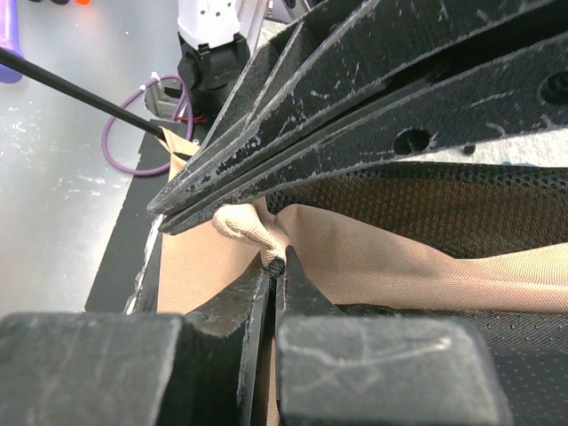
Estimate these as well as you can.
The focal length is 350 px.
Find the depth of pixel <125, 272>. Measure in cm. Estimated at 44.0 cm.
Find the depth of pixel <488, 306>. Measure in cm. Estimated at 15.2 cm.
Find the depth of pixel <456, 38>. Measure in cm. Estimated at 6.8 cm.
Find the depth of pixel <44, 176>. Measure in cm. Estimated at 47.6 cm.
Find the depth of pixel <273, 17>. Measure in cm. Estimated at 71.6 cm.
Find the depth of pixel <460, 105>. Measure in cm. Estimated at 7.8 cm.
